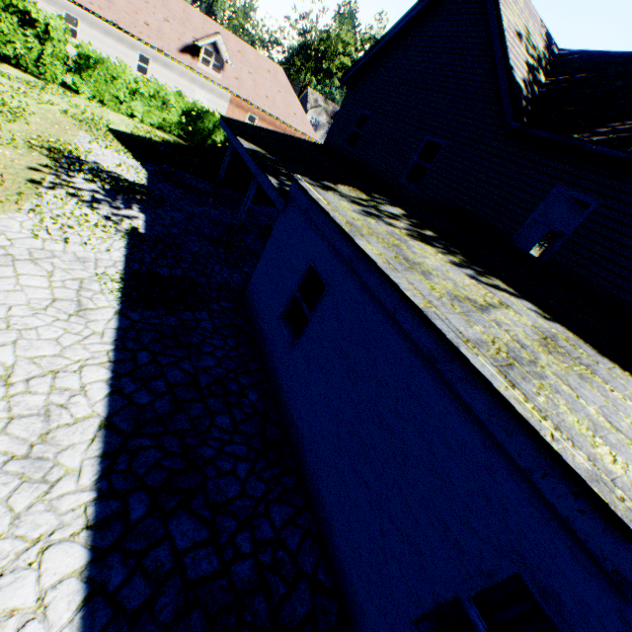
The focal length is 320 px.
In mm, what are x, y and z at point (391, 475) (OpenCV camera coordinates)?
(903, 1907, 3779)

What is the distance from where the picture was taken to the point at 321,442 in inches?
195

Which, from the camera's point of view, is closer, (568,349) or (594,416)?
(594,416)

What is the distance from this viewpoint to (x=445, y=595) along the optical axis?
9.95 ft

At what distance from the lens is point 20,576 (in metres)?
2.97

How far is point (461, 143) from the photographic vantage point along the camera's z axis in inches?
379

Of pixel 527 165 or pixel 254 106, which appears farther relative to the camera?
pixel 254 106

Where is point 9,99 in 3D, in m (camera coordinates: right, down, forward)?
(-11.54, -8.16, 11.89)

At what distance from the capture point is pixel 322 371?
17.1 feet

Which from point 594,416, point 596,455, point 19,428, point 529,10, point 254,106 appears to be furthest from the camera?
point 254,106

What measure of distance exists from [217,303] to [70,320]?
10.1 ft

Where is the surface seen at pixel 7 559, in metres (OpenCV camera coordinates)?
(-2.94, 2.32, 3.01)

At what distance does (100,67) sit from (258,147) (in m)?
12.9

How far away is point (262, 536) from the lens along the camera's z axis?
4219 millimetres

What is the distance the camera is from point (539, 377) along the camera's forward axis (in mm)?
3197

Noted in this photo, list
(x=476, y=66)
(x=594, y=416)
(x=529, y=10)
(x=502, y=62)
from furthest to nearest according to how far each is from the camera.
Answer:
(x=529, y=10) → (x=476, y=66) → (x=502, y=62) → (x=594, y=416)

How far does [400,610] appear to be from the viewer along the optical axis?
341 cm

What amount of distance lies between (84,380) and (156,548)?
8.61 ft

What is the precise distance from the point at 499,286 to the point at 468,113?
7.43m

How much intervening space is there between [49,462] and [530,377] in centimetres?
546

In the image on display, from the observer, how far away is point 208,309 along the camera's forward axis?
7570 millimetres

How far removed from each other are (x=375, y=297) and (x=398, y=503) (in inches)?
101

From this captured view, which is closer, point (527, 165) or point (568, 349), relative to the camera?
point (568, 349)
